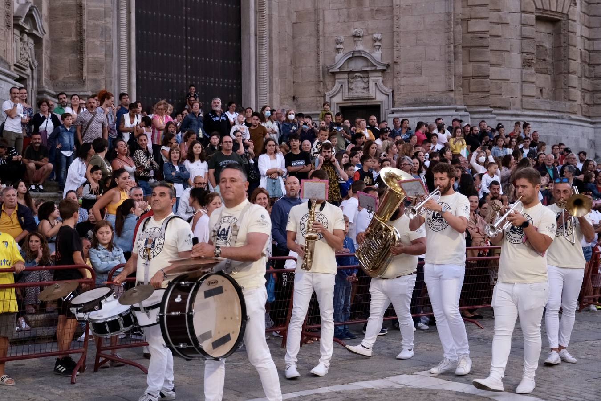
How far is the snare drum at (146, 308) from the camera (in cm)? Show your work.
Edge pixels: (154, 289), (154, 325)
Real span ≈ 29.5 cm
Span in the image = 325 - 289 = 36 px
Focal length ≈ 830 px
Depth = focal length · real span / span in the image = 830 · 29.5 / 36 = 680.1 cm
